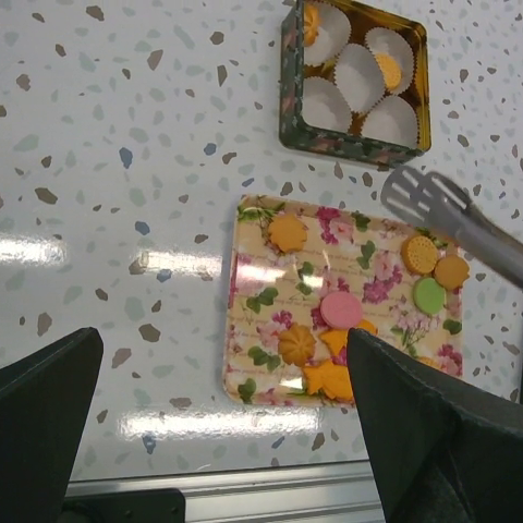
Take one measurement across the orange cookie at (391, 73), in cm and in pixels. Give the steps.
True size ≈ 4.4 cm
Endpoints: (383, 52), (396, 86)
Apparent size = √((396 - 383)² + (86 - 52)²) = 36 px
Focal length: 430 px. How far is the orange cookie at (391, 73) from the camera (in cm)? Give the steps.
Depth = focal length × true size / apparent size = 430 × 4.4 / 36 = 52.6 cm
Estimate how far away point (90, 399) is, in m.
0.136
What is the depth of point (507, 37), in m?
0.645
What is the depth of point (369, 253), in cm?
49.6
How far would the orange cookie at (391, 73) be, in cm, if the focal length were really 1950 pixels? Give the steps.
Depth = focal length × true size / apparent size = 1950 × 4.4 / 36 = 238.3 cm
